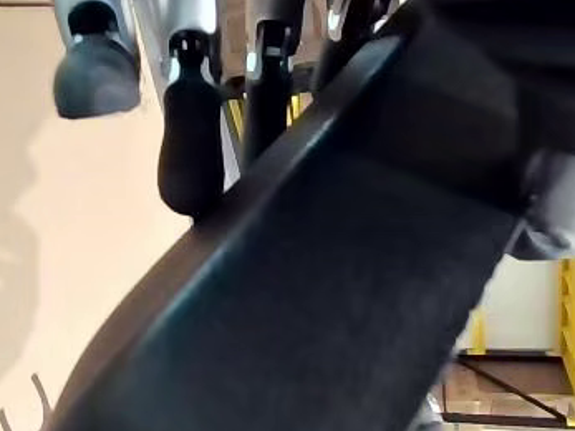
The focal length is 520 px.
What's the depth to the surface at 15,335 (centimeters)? 29.9
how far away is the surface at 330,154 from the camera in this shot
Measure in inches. 4.0
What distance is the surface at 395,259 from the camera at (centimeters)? 9.8
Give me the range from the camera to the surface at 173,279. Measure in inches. 3.8
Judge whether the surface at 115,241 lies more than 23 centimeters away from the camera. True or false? True.
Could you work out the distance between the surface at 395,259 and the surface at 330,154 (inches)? 0.9
